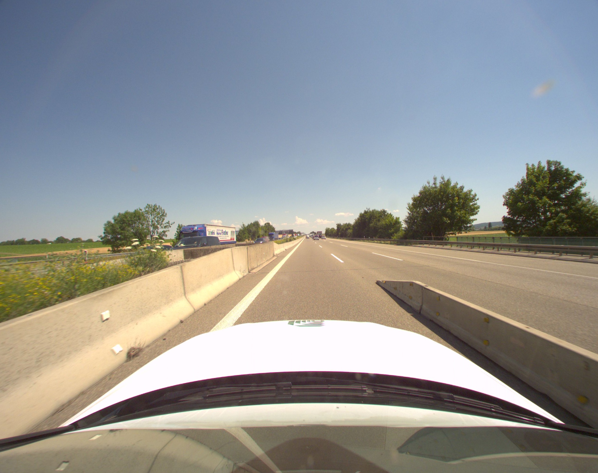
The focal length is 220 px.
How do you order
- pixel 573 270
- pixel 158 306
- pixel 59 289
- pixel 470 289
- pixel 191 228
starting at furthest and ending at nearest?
pixel 191 228
pixel 573 270
pixel 470 289
pixel 158 306
pixel 59 289

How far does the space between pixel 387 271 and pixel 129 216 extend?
37.1m

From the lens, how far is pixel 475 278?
7673 millimetres

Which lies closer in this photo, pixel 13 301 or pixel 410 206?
pixel 13 301

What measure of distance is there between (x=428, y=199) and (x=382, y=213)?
23442 millimetres

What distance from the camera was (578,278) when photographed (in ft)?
24.1

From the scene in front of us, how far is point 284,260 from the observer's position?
14.5m

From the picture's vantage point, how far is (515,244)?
48.7ft

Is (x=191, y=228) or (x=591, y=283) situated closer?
(x=591, y=283)

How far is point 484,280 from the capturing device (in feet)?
24.1

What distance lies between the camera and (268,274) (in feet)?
30.3

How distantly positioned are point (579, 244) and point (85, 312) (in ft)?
66.7

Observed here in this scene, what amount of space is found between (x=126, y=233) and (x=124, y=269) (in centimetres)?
3527

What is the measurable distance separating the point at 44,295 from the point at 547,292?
9.84m

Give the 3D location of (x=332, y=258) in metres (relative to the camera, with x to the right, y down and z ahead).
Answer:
(2.00, 1.58, 15.25)

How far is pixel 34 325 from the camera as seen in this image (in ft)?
6.68

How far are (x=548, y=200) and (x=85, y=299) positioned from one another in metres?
32.5

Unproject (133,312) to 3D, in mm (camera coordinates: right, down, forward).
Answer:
(-2420, 1080, 3187)

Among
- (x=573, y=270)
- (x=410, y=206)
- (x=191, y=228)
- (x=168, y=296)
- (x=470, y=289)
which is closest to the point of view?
(x=168, y=296)

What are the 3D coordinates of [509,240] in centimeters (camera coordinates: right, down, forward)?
(1533, 41, 1660)

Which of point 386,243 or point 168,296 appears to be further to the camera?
point 386,243

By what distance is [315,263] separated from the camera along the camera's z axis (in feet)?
41.5

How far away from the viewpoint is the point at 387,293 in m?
5.88
